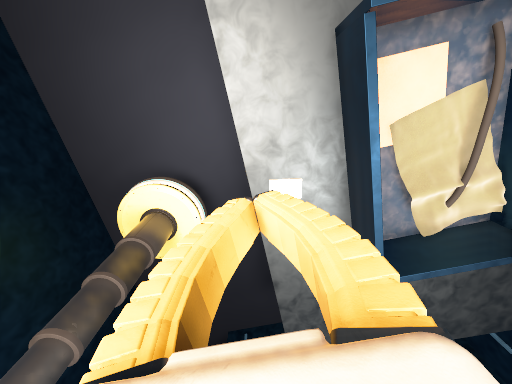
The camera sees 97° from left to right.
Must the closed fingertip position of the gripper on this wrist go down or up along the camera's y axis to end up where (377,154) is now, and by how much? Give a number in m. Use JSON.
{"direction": "up", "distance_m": 0.109}

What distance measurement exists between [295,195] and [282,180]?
0.233ft

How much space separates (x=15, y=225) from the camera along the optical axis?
98.3cm

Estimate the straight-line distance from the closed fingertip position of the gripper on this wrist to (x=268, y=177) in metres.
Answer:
0.594

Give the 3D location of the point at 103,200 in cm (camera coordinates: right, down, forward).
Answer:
(-97.3, 5.4, 143.7)

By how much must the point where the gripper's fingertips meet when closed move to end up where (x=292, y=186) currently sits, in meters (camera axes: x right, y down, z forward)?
(0.122, -0.034, 0.590)

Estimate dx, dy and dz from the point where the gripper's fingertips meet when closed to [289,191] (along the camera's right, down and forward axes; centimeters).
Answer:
(11.3, -1.7, 59.6)

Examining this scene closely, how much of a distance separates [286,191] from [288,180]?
3.9cm

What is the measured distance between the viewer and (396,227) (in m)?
0.804

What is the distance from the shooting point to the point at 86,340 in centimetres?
59.9

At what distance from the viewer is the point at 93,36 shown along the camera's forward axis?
44.87 inches

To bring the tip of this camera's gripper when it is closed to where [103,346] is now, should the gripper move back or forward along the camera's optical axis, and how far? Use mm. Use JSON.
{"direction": "back", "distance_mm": 101}

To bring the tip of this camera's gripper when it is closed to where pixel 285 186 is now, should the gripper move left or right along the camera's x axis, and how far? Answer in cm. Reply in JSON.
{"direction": "right", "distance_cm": 9.9}

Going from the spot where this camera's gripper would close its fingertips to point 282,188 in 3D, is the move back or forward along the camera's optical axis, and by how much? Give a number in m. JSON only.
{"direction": "forward", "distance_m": 0.592}

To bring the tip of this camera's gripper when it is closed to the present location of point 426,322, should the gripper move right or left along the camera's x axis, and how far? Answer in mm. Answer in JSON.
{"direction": "right", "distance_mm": 40}

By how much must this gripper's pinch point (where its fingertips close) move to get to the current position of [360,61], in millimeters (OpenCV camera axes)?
(240, -316, 350)

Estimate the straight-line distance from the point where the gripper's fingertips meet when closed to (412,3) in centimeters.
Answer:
60.6

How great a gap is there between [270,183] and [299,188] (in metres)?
0.100

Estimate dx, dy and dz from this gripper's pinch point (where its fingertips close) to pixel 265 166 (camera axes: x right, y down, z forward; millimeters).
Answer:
(31, -100, 576)

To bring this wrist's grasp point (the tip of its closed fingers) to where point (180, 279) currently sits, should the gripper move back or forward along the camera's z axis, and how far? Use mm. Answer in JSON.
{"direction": "back", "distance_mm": 78}
